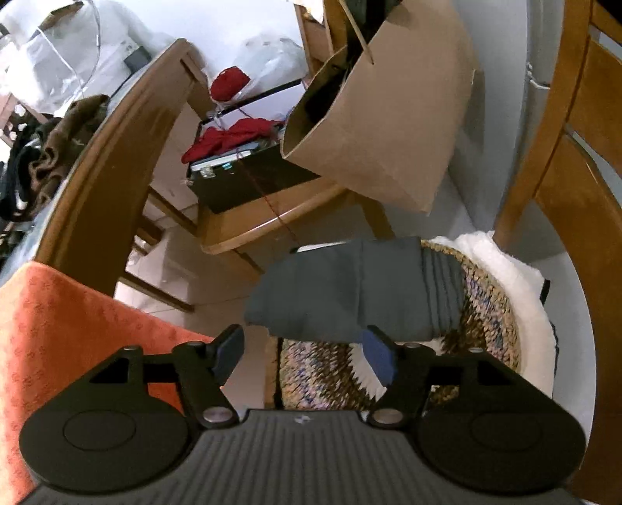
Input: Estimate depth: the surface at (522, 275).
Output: 0.333 meters.
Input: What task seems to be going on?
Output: The gripper seems to be folding or handling clothes.
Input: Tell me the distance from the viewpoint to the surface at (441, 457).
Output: 0.040 meters.
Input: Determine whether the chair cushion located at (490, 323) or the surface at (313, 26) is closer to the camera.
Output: The chair cushion located at (490, 323).
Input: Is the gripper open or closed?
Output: It's open.
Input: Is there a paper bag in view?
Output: Yes, there is a brown paper bag on a wooden chair.
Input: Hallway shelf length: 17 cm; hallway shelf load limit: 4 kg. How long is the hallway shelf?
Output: The hallway shelf is 17 cm long.
